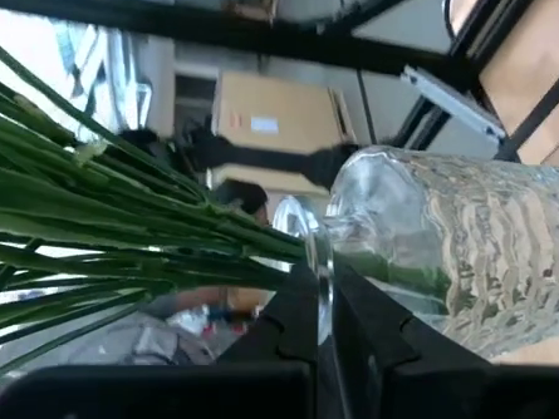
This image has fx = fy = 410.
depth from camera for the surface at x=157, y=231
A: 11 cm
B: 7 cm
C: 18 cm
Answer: A
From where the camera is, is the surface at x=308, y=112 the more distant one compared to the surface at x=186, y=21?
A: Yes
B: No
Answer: A
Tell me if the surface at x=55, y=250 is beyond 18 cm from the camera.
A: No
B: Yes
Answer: A
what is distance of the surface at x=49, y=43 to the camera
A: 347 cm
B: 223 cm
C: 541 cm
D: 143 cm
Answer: A
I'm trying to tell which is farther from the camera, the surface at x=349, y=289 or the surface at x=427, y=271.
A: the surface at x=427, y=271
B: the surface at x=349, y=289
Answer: A
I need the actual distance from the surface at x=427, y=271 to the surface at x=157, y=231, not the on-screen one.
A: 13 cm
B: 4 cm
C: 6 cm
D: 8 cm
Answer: D
